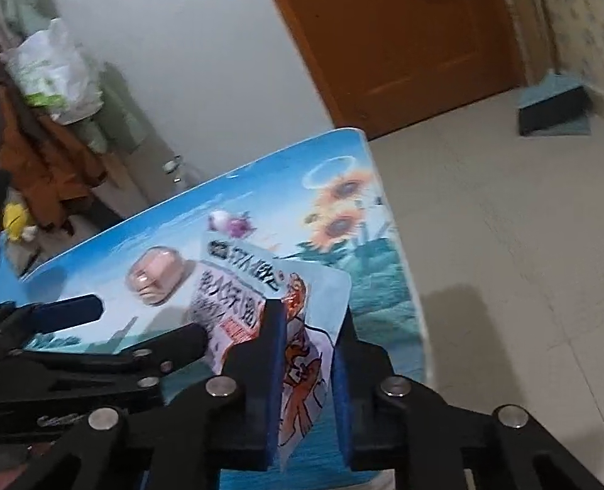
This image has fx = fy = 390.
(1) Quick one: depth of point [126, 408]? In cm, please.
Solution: Around 12.2 centimetres.
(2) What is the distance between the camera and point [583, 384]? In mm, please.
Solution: I'd say 502 millimetres.
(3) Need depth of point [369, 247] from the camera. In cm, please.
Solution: 21.5 centimetres.
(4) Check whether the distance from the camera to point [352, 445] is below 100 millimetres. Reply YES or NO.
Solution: YES
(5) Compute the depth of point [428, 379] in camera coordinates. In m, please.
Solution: It's 0.134 metres away.
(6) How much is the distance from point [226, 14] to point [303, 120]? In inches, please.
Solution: I get 21.4 inches.
